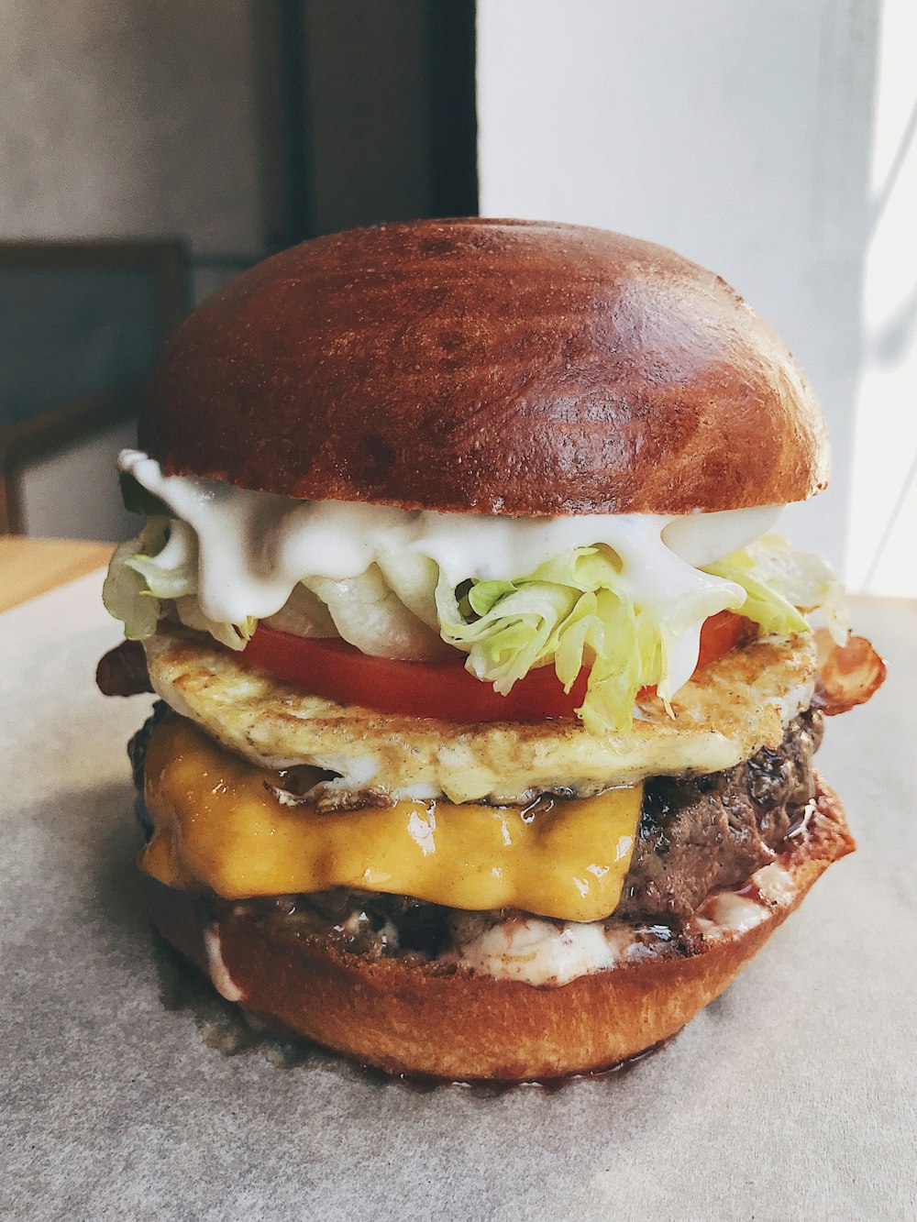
I want to know how far the shredded iceberg lettuce at (508, 615) is from the camera. No need to be exact. -> 235 mm
depth from camera for the fried egg
No need to be exact. -> 245 mm
How much distance separates the camera from the bottom bun at (482, 1004)? No need to be exact. -> 256 mm
